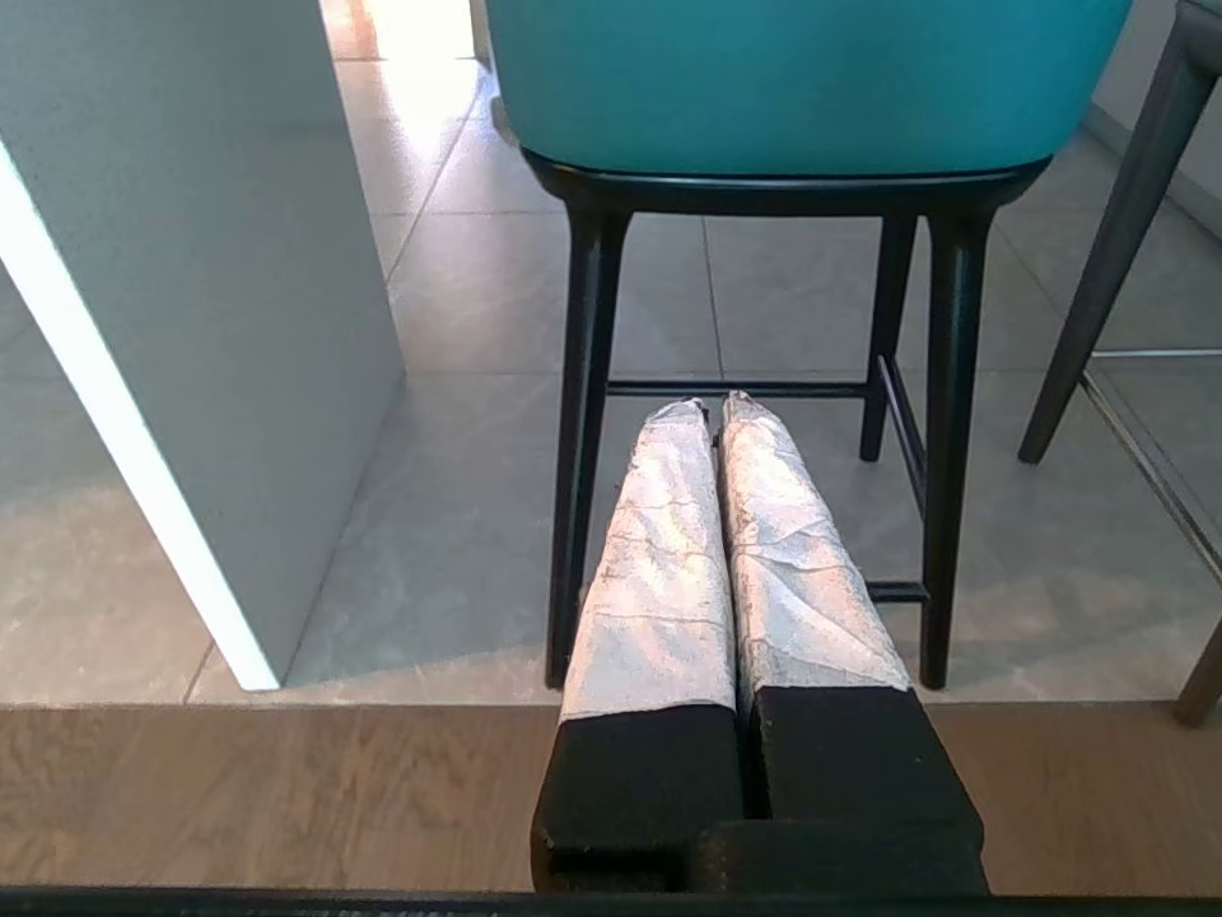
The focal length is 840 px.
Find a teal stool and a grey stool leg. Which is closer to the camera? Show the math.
Teal stool: pixel (885, 110), depth ~ 48.7 cm
Grey stool leg: pixel (1185, 84), depth ~ 83.0 cm
Compare the depths: 48.7 < 83.0
Answer: teal stool
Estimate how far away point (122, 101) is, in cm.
63.0
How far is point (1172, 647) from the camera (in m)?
0.926
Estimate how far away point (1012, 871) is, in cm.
74.8
